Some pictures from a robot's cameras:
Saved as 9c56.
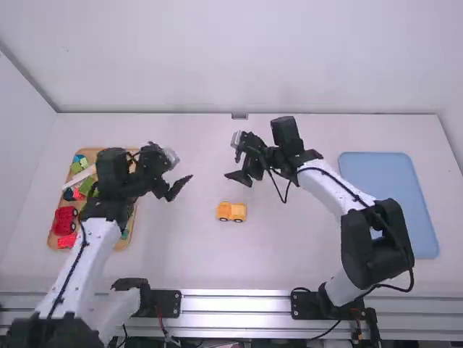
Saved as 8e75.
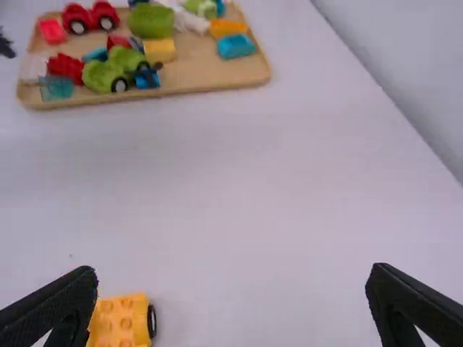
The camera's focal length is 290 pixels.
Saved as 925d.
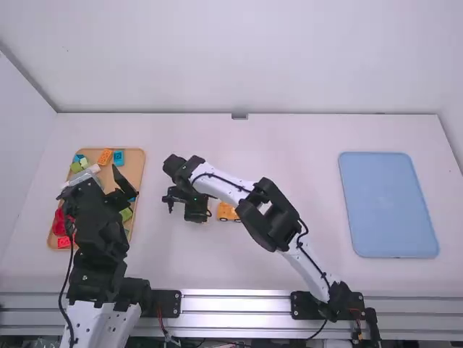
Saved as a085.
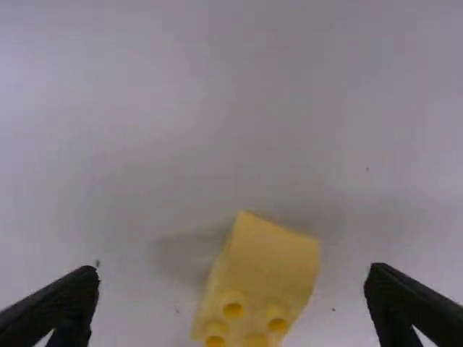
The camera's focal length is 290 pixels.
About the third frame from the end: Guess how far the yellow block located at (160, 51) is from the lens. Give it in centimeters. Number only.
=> 45.1
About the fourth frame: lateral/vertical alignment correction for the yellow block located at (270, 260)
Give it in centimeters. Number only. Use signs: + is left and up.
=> [-1.2, +0.8]
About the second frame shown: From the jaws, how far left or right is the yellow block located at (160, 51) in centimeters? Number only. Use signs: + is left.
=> +11.8
